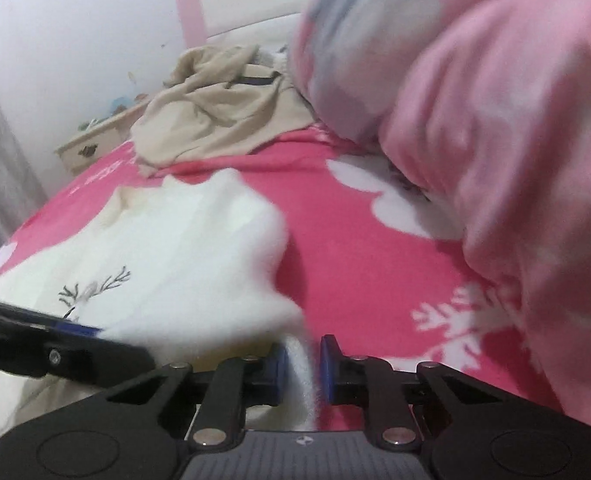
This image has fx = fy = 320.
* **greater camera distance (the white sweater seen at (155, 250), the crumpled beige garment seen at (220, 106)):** crumpled beige garment
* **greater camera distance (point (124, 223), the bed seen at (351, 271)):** point (124, 223)
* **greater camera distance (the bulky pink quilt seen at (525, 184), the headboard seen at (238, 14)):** headboard
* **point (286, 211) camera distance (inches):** 12
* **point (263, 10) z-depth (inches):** 39
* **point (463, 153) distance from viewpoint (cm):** 13
